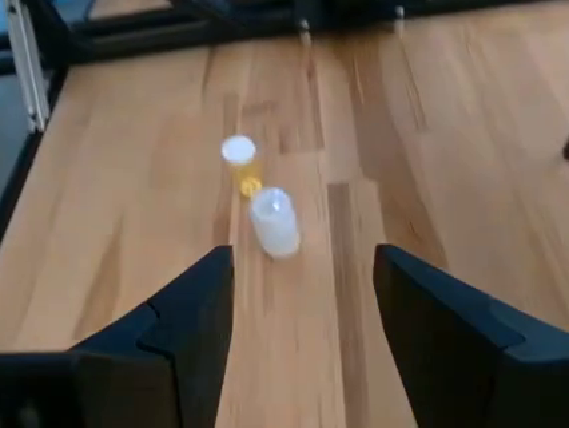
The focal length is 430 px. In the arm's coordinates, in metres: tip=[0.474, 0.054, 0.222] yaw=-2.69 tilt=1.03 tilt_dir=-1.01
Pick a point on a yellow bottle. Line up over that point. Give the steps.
Yellow bottle: at (239, 147)
Going straight down, the gripper lands at: (346, 422)
Gap right in the picture: about -0.065 m
Gap up in the picture: about 0.191 m
Picture right, in the arm's axes = (cos(yaw), sin(yaw)) = (cos(-2.69), sin(-2.69)) = (-0.900, -0.436)
Picture up, in the arm's axes = (-sin(yaw), cos(yaw)) = (0.436, -0.900)
Move = gap right * picture right + gap up * picture up = -0.065 * (-0.900, -0.436) + 0.191 * (0.436, -0.900) = (0.142, -0.144) m
Target = tip + move = (0.474, 0.054) + (0.142, -0.144) = (0.616, -0.090) m
Distance to move = sqrt(0.142^2 + (-0.144)^2) = 0.202 m
Lined up to begin with (within 0.02 m)? 0.202 >= 0.02, so no
